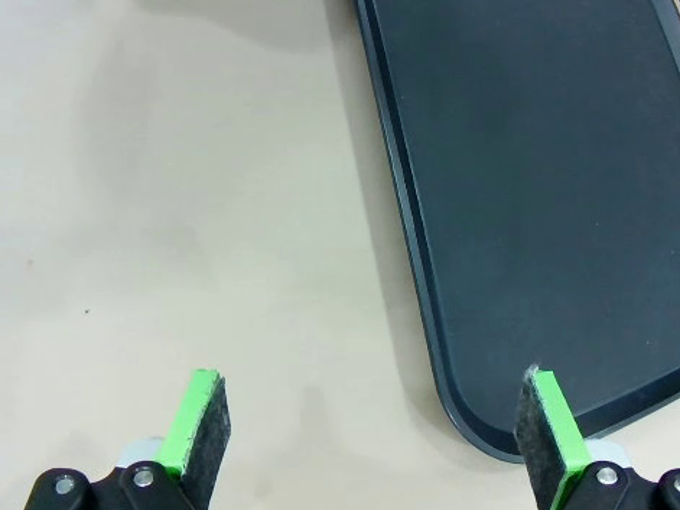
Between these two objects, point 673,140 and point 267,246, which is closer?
point 267,246

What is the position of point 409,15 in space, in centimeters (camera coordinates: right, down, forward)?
(3.8, -13.6, 27.1)

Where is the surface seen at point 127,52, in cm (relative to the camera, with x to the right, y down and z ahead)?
(-11.1, -10.3, 23.9)

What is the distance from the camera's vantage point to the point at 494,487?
0.246 m

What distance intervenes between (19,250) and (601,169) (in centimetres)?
32.2

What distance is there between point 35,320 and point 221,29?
17.2cm

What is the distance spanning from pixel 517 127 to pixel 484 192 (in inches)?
1.84

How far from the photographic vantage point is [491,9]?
0.931 feet

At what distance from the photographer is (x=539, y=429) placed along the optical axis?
11.1 cm

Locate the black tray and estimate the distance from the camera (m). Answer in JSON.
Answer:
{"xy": [558, 139], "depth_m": 0.280}

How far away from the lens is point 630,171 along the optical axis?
289 millimetres

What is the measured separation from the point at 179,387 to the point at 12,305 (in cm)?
9.0

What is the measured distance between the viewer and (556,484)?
0.312ft

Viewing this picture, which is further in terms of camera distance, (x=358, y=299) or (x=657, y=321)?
(x=657, y=321)

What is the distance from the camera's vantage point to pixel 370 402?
0.240 meters

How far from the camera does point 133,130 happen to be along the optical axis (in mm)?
235

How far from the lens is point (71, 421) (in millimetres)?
210

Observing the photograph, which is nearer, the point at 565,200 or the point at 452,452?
the point at 452,452
